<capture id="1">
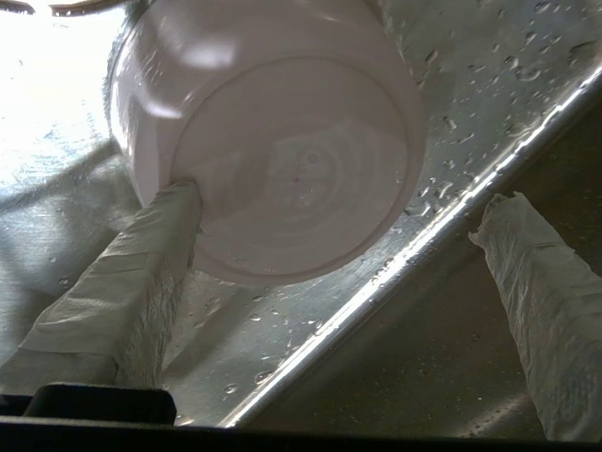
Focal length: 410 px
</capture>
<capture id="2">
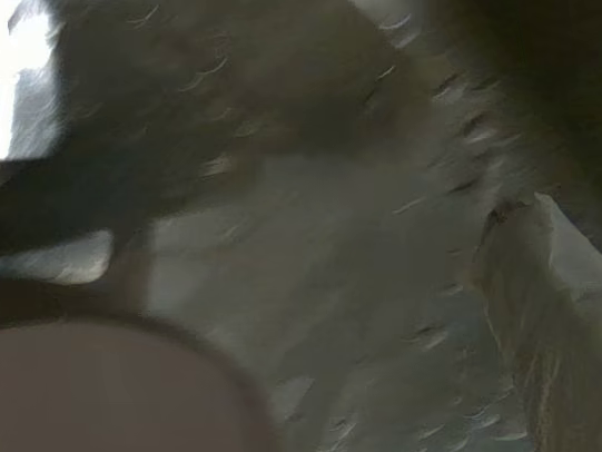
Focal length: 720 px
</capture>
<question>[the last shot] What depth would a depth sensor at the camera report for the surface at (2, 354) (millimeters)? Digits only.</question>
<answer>140</answer>
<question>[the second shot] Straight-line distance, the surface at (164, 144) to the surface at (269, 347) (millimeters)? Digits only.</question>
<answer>54</answer>
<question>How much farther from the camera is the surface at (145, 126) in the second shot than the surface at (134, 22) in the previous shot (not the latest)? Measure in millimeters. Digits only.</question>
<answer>21</answer>
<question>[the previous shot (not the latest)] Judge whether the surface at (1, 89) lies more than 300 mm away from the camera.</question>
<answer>No</answer>
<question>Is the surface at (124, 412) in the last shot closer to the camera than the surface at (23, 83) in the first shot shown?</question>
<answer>No</answer>
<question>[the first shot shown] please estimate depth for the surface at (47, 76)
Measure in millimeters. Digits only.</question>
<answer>130</answer>
